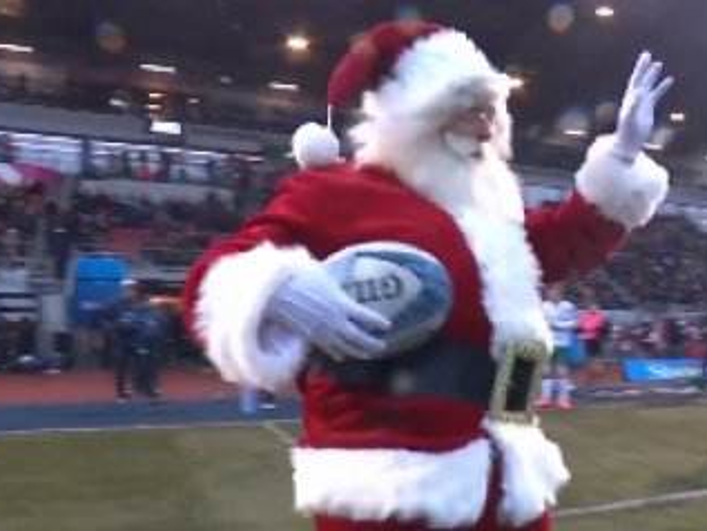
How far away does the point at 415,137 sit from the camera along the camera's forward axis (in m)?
2.26

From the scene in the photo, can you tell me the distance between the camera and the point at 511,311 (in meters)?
2.20

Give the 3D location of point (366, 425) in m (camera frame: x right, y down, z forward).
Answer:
(0.03, 0.33, 2.11)

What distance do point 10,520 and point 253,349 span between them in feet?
15.7

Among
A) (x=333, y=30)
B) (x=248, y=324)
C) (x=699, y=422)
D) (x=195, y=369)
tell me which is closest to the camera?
(x=248, y=324)

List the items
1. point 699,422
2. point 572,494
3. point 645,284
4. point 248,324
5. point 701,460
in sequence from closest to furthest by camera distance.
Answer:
point 248,324, point 572,494, point 701,460, point 699,422, point 645,284

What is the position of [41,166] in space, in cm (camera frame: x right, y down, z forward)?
(-741, -238, 2569)

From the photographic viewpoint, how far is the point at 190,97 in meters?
29.1

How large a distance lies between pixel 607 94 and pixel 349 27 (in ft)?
28.6

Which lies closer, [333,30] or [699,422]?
[699,422]

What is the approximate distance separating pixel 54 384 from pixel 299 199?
15391 mm

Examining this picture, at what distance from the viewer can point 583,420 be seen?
36.6 ft

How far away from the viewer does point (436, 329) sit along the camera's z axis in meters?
2.03

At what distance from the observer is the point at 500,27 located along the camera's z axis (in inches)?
909

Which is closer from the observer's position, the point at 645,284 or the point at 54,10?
the point at 54,10

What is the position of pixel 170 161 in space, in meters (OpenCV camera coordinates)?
(-4.57, -2.62, 26.74)

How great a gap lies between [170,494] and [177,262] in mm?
15634

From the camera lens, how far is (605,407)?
12.9m

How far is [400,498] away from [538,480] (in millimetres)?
352

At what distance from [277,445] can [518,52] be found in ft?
57.1

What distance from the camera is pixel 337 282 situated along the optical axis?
6.54ft

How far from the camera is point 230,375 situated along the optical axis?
2.15 meters

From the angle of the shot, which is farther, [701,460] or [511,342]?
[701,460]
